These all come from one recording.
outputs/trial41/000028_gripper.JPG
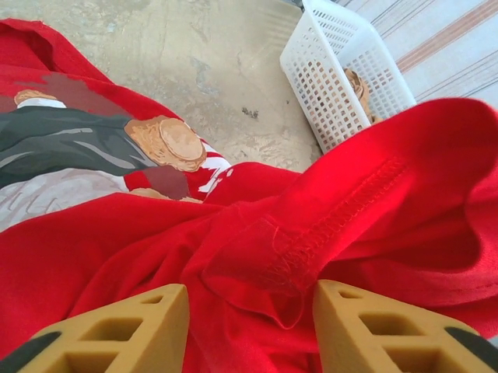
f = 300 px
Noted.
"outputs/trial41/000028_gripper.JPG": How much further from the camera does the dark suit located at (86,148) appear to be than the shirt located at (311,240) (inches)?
4.9 in

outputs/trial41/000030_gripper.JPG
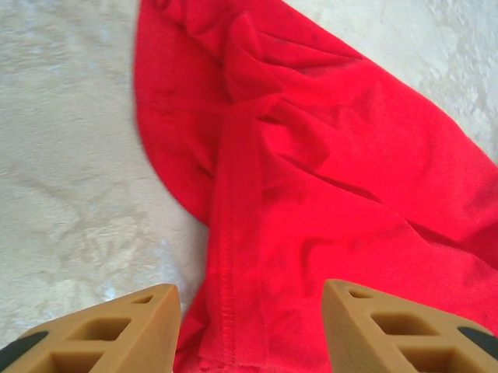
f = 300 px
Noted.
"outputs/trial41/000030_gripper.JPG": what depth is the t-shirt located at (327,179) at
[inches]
7.0 in

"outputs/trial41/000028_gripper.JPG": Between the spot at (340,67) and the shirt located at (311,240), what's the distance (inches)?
15.0 in

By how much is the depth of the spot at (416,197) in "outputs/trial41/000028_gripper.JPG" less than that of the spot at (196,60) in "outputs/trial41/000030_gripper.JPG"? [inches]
2.6 in

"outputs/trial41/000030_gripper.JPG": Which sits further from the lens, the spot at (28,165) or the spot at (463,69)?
The spot at (463,69)

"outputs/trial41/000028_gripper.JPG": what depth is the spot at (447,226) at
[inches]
3.7 in

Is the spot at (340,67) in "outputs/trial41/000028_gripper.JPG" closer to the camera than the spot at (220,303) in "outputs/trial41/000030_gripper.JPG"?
No

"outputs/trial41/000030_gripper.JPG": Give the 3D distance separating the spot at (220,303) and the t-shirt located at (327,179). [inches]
3.6 in

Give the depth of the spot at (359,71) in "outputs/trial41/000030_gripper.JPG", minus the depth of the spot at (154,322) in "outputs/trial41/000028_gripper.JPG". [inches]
5.1 in

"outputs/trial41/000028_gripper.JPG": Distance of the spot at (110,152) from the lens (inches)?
9.2 in

